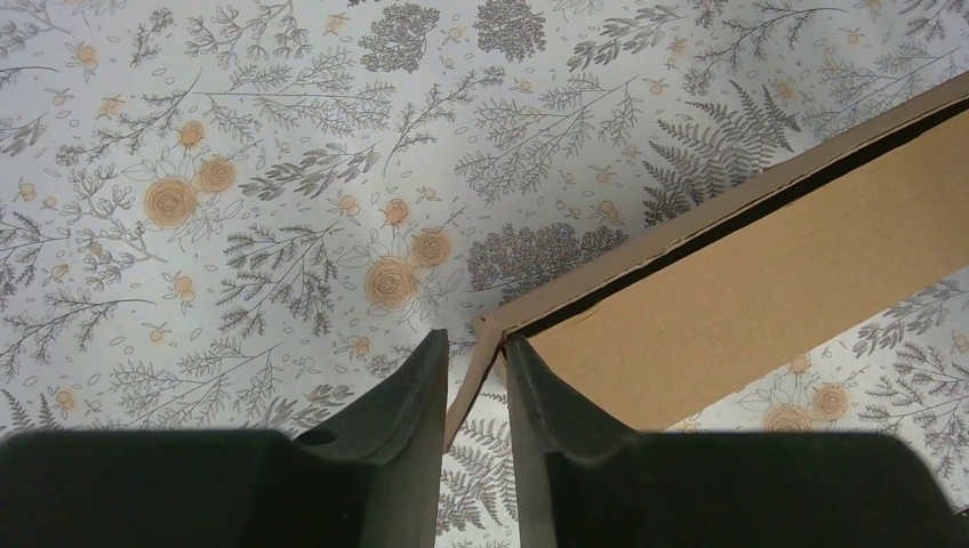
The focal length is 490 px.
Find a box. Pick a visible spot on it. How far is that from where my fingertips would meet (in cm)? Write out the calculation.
Where the fingertips would meet: pixel (479, 341), depth ≈ 14.9 cm
Box: pixel (695, 308), depth ≈ 19.1 cm
Ahead = object depth - fingertip depth = 19.1 - 14.9 = 4.2 cm
Right of the fingertips ≈ 8.4 cm
Down from the fingertips ≈ -0.7 cm
Distance = √(ahead² + right² + down²) = √(4.2² + 8.4² + (-0.7)²) = 9.4 cm
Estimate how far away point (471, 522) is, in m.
0.36
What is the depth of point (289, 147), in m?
0.38
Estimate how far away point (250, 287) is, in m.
0.37
